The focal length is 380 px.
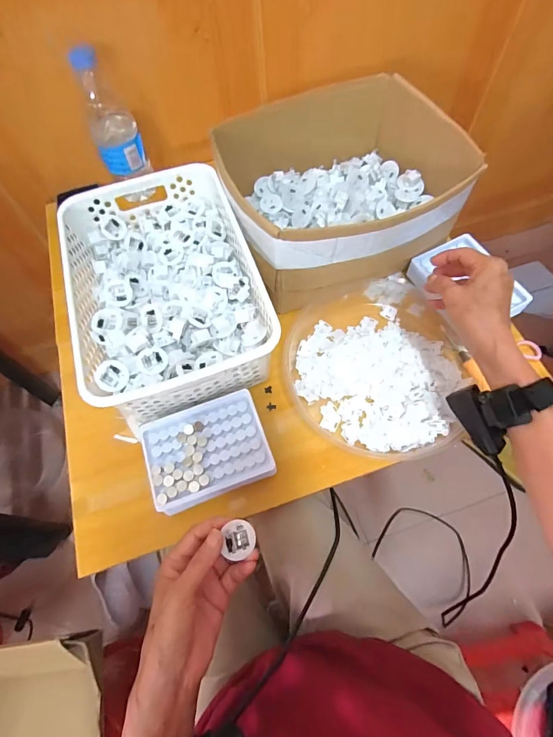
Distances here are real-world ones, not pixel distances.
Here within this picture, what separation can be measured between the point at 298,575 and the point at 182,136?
2.285ft

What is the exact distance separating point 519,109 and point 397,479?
0.841 m

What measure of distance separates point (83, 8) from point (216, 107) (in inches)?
8.13

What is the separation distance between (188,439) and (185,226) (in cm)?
29.7

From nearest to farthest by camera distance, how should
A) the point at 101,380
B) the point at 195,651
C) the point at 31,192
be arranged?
the point at 195,651 → the point at 101,380 → the point at 31,192

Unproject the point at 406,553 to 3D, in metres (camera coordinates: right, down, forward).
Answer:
(0.289, 0.411, 0.837)

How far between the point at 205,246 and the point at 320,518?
1.224 ft

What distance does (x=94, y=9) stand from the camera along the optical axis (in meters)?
0.480

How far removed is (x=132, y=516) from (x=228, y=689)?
19.9cm

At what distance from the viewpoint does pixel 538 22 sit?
2.139ft

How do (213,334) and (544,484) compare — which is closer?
(544,484)

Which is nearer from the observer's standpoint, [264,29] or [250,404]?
[250,404]

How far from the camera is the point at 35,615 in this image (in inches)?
31.57

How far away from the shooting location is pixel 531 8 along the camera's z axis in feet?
2.065

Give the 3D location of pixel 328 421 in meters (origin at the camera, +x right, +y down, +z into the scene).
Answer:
(0.062, 0.064, 0.454)

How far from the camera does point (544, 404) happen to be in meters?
0.317

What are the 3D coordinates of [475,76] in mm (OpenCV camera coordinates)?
(369, -540, 699)

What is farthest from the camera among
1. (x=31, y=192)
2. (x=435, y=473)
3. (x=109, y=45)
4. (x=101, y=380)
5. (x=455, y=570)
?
(x=435, y=473)

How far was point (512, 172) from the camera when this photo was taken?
0.937m

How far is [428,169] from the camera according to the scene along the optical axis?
0.535m

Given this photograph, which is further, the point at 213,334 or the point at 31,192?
the point at 31,192

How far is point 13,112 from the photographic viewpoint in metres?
0.546

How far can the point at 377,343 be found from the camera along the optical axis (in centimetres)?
48.7
